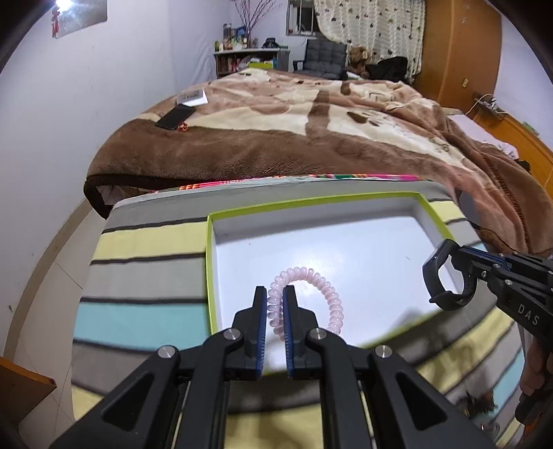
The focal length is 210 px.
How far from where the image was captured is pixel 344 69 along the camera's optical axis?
67.49 inches

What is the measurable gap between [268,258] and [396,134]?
0.674m

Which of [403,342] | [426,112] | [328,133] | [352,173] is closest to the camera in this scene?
[403,342]

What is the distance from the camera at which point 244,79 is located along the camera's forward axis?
38.77 inches

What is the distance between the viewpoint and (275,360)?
0.145 meters

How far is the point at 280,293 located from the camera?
0.124 meters

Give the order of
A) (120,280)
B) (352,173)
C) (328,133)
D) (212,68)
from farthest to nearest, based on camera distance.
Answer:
(212,68), (328,133), (352,173), (120,280)

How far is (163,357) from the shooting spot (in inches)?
2.24

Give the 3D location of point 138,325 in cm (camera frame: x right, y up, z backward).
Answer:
(-13.0, -9.3, -15.3)

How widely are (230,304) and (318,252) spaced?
0.102 meters

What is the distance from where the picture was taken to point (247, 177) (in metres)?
0.449

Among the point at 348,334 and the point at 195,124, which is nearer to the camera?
the point at 348,334

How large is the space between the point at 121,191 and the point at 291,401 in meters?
0.758

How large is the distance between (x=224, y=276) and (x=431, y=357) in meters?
0.226

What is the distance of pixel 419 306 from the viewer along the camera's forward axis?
17.3 cm

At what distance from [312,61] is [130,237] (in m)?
2.467

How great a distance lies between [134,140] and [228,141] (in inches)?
11.57

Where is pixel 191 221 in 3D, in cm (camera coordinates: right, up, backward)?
(-10.2, 0.5, -24.4)

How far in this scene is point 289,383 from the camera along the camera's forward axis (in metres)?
0.133

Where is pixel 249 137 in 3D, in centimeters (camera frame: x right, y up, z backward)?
(-6.7, 22.0, -50.5)

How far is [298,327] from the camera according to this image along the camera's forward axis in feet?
0.274

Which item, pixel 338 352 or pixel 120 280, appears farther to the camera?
pixel 120 280
